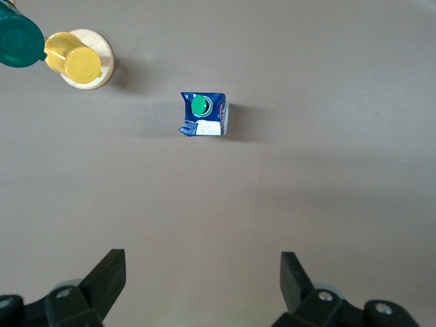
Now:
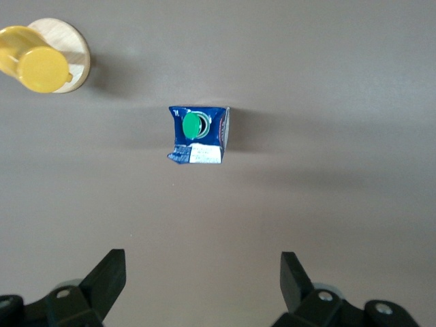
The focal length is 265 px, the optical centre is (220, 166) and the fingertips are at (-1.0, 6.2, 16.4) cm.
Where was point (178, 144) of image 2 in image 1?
[187, 120]
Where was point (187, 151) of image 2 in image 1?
[194, 126]
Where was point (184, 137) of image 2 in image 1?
[192, 115]
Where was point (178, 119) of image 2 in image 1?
[188, 101]
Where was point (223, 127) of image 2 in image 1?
[223, 112]
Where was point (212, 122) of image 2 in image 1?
[214, 104]
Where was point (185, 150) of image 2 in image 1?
[193, 126]
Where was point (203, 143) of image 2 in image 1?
[207, 120]
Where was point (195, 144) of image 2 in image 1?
[201, 121]
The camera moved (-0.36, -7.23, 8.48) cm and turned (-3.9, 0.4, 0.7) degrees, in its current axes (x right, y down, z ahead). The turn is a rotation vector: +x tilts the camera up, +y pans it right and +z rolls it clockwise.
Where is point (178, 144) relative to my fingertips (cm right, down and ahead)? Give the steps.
In image 1: (187, 120)
Lens distortion: small
Corrected for the turn = (187, 120) rotated by (3.9, -0.4, -0.7) degrees = (184, 102)
Parallax in y = 102 - 144 = -42 px
Pixels from centre = 102 - 166 = -64 px
Depth = (focal length * move down - pixels from centre * move ahead) / parallax = (265 * (-7.23) - (-64) * 8.48) / (-42) = (-1915.95 - (-542.72)) / (-42) = -1373.23 / (-42) = 32.7 cm
Right of the camera = (x - centre x) * depth / focal length = (178 - 220) * 32.7 / 265 = -5.2 cm
Down from the camera = (y - centre y) * depth / focal length = (144 - 166) * 32.7 / 265 = -2.7 cm
Offset = (right, down, depth) - fingertips = (-5.2, -2.7, 32.7) - (-1.0, 6.2, 16.4) = (-4.2, -8.9, 16.3) cm
Between the fingers? no
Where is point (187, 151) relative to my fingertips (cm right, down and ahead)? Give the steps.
In image 1: (194, 126)
Lens distortion: small
Corrected for the turn = (194, 126) rotated by (3.9, -0.4, -0.7) degrees = (191, 108)
Parallax in y = 108 - 151 = -43 px
Pixels from centre = 108 - 166 = -58 px
Depth = (focal length * move down - pixels from centre * move ahead) / parallax = (265 * (-7.23) - (-58) * 8.48) / (-43) = (-1915.95 - (-491.84)) / (-43) = -1424.11 / (-43) = 33.1 cm
Right of the camera = (x - centre x) * depth / focal length = (187 - 220) * 33.1 / 265 = -4.1 cm
Down from the camera = (y - centre y) * depth / focal length = (151 - 166) * 33.1 / 265 = -1.9 cm
Offset = (right, down, depth) - fingertips = (-4.1, -1.9, 33.1) - (-1.0, 6.2, 16.4) = (-3.1, -8.1, 16.7) cm
Between the fingers? no
